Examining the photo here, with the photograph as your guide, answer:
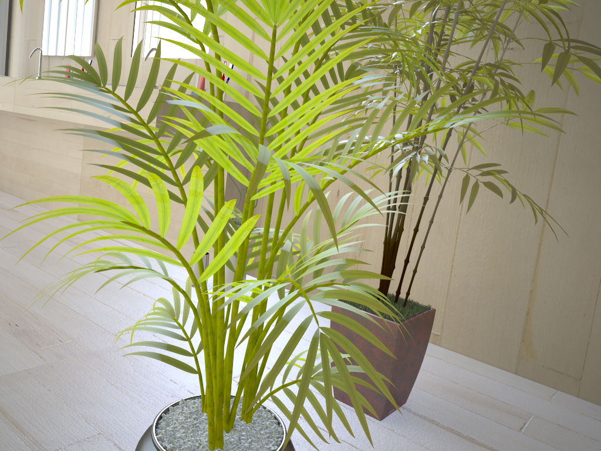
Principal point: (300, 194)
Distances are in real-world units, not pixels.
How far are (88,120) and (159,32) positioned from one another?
789 millimetres

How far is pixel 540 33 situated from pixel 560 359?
3.31 feet

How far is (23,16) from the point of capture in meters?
3.75

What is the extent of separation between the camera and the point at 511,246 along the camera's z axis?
1.68 metres

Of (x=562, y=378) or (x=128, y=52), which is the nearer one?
(x=562, y=378)

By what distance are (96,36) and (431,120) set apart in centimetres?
256

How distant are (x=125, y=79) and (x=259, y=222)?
130 centimetres

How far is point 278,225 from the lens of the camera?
2.69ft

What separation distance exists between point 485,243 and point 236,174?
1.32 m

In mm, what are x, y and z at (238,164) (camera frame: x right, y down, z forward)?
(-279, -136, 2341)

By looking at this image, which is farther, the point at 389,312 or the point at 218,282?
the point at 218,282

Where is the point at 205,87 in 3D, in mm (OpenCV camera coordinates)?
(-472, -527, 2572)

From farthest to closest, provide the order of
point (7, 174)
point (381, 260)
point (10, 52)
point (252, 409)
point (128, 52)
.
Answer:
point (10, 52), point (7, 174), point (128, 52), point (381, 260), point (252, 409)

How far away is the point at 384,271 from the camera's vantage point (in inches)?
50.9

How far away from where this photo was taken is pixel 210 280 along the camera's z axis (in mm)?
2248

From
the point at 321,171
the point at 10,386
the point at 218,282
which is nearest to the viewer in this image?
the point at 321,171

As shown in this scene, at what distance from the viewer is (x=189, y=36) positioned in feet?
2.58

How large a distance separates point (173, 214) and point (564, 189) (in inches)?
67.4

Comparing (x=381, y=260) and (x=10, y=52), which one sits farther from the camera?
(x=10, y=52)

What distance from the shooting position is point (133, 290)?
2000 millimetres

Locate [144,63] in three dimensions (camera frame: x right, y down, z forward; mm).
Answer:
(-862, -722, 2874)

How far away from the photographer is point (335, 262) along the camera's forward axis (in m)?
0.65

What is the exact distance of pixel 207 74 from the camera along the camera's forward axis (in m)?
0.61
